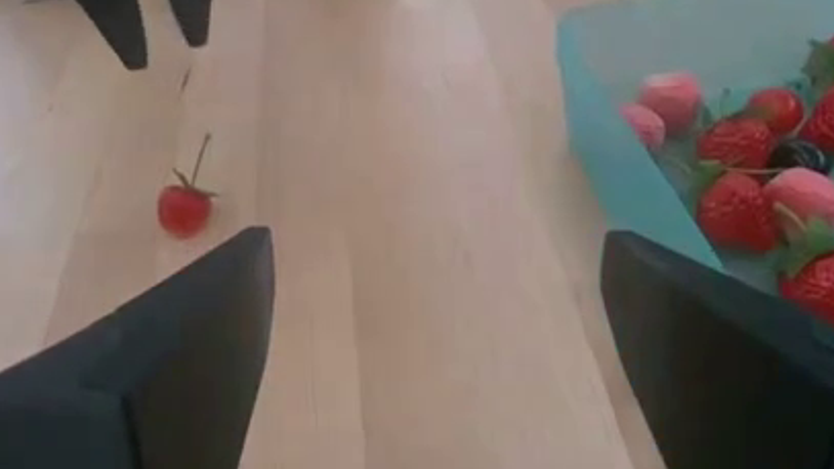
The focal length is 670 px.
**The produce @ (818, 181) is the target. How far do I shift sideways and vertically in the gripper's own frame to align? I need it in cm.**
Right: 17 centimeters; down: 5 centimeters.

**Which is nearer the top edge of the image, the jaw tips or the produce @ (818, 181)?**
The produce @ (818, 181).

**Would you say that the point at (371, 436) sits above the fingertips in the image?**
No.

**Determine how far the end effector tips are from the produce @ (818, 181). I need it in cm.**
24 centimeters.

